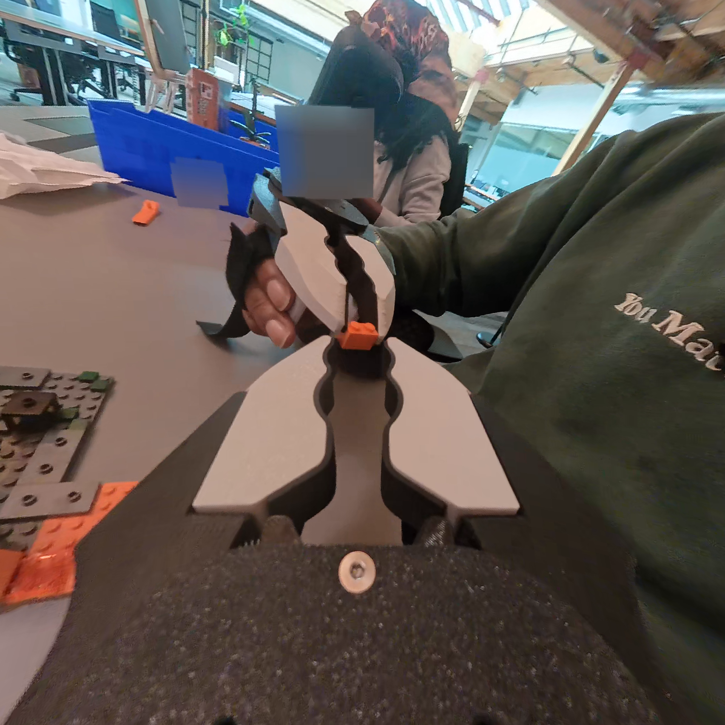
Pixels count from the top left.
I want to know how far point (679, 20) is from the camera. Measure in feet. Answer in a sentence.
Relative to the camera, point (679, 20) sits at a depth of 11.2 ft.
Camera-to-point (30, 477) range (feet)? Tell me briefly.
Point (30, 477) is at a depth of 0.5 ft.
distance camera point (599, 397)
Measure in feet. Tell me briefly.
The depth of point (599, 397) is 0.7 ft.
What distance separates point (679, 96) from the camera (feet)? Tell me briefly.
The depth at point (679, 96) is 12.3 ft.
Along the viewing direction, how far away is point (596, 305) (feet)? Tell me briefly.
The camera sees point (596, 305) at a depth of 0.8 ft.
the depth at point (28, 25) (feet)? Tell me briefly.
Point (28, 25) is at a depth of 6.5 ft.
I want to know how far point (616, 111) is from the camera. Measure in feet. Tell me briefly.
Point (616, 111) lies at roughly 14.6 ft from the camera.
